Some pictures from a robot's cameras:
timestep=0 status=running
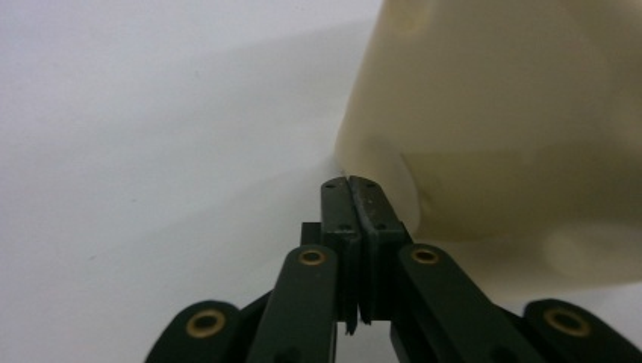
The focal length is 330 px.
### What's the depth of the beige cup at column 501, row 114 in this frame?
6.9 cm

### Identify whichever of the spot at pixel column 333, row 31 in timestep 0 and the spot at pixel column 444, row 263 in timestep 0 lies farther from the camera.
the spot at pixel column 333, row 31 in timestep 0

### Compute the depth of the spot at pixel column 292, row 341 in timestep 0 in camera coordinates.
5.1 cm

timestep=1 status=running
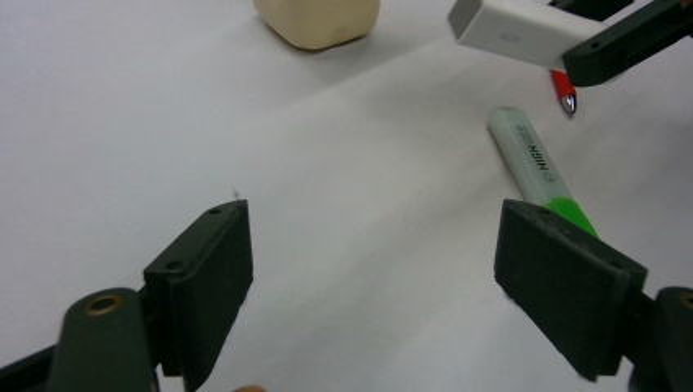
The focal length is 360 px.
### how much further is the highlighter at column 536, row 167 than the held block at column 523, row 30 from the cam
6.5 cm

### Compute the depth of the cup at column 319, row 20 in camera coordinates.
24.9 cm

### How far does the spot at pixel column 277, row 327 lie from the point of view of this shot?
15.3 cm

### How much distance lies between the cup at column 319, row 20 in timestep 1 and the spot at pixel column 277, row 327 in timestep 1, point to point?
20.5 cm

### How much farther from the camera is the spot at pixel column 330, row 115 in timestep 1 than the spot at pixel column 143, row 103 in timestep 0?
8.6 cm

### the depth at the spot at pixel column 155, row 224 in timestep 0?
12.9 cm

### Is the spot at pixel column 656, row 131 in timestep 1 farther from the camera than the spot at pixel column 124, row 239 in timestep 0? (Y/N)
Y

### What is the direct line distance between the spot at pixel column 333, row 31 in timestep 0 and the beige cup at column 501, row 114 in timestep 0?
15.0 cm

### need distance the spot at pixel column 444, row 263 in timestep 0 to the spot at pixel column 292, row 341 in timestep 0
3.5 cm

